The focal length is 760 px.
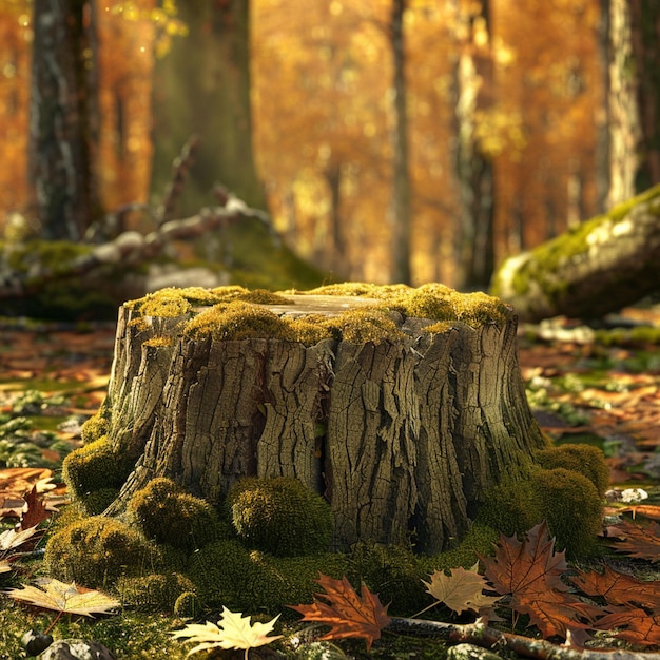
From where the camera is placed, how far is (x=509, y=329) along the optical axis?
321 cm

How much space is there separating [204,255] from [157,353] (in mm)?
6595

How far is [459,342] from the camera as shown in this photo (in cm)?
297

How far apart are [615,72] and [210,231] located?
5.44 m

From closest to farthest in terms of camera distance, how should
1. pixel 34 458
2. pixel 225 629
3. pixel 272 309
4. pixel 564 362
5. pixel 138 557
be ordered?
pixel 225 629, pixel 138 557, pixel 272 309, pixel 34 458, pixel 564 362

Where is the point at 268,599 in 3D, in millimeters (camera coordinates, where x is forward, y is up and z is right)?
(2480, -875, -200)

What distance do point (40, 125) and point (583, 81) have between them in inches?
791

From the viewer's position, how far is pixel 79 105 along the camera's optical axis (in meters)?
9.48

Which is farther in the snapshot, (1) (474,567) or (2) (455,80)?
(2) (455,80)

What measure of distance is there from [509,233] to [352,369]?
92.0 feet

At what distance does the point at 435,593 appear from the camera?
2430mm

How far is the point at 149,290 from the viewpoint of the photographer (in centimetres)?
795

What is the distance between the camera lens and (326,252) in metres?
28.9

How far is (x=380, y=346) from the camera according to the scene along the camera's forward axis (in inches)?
107

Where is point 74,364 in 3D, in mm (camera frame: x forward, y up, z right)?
(6430, -288, -2152)

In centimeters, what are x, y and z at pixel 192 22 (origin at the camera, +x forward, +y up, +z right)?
(1027, 413, -185)

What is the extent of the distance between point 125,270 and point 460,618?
20.7ft

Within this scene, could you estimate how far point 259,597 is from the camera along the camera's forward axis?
8.16 ft

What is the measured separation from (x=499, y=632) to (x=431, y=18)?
2495 cm

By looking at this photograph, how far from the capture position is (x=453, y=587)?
2.45 metres

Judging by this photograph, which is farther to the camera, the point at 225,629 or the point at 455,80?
the point at 455,80

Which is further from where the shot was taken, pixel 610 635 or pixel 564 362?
pixel 564 362

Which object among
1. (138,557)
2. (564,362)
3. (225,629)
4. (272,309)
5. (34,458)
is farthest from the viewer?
(564,362)
